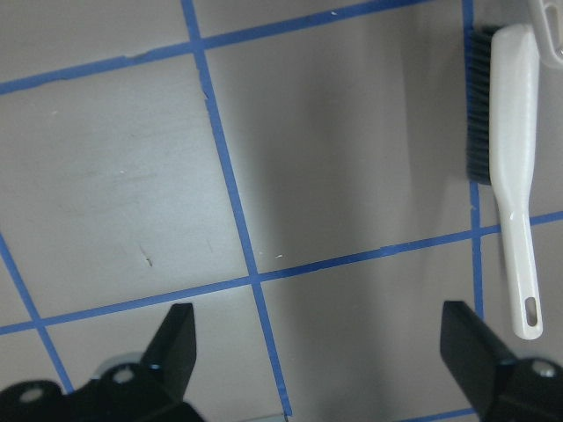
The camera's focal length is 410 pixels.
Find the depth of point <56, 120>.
0.373 meters.
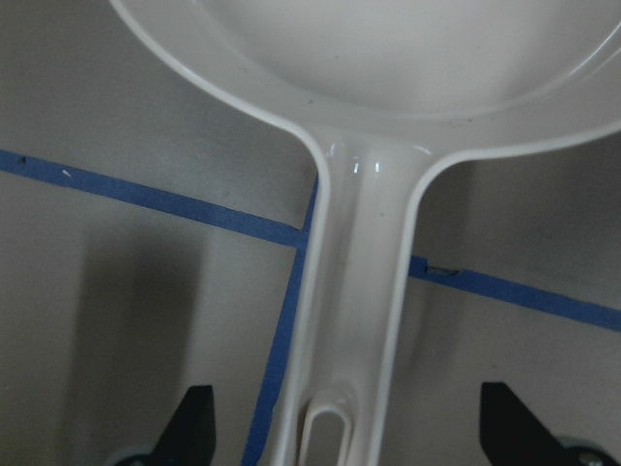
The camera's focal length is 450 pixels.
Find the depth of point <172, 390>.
0.229 meters.
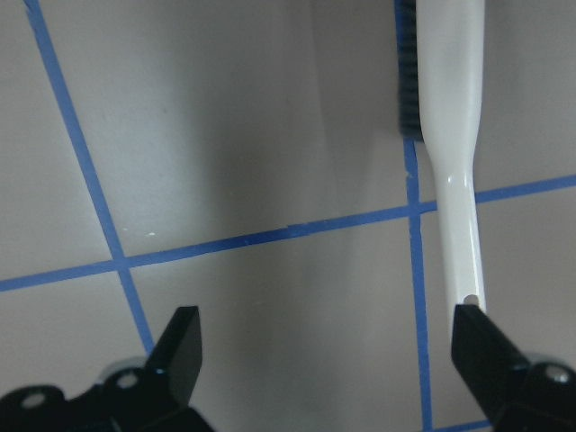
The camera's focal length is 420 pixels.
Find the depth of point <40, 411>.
0.090 meters.
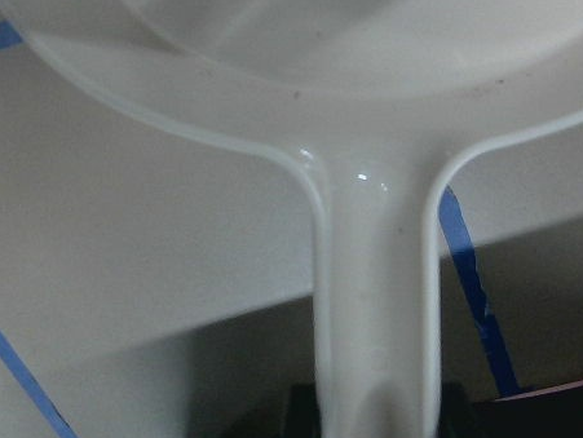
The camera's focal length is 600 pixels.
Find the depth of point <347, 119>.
0.183 meters.
